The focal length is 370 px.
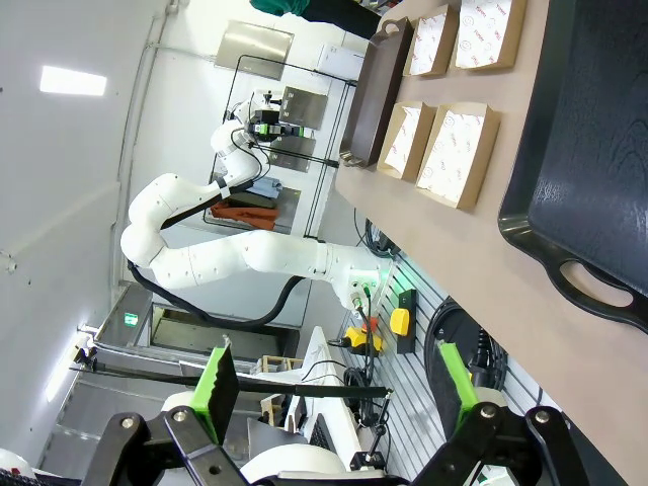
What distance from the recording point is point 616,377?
21.6cm

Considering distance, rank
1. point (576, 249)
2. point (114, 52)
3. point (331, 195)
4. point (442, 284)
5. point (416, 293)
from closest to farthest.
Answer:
point (576, 249)
point (442, 284)
point (416, 293)
point (114, 52)
point (331, 195)

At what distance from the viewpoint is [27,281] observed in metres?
2.08

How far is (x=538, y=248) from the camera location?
0.31 m

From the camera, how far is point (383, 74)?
0.88 m

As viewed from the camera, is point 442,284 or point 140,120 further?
point 140,120

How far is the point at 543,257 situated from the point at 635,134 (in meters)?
0.15

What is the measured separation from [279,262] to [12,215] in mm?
2151

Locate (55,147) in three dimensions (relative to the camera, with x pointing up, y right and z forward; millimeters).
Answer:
(792, -2080, 2167)

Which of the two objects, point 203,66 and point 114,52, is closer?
point 114,52

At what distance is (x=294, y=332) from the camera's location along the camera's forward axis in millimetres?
4706

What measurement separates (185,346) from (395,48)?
4679mm

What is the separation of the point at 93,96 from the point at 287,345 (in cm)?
371.2

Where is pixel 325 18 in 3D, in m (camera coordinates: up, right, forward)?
(1.791, -0.027, 2.438)

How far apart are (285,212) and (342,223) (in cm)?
92.9

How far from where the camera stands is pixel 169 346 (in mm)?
4563

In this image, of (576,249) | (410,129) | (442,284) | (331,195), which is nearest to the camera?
(576,249)

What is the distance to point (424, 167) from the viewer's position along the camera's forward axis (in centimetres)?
57.9

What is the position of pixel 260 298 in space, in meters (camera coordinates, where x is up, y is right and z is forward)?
(-0.577, -0.845, 4.477)

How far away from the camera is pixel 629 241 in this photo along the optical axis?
0.749 ft

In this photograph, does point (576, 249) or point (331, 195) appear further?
point (331, 195)

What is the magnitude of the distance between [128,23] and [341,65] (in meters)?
2.33

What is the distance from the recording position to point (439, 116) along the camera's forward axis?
1.872ft
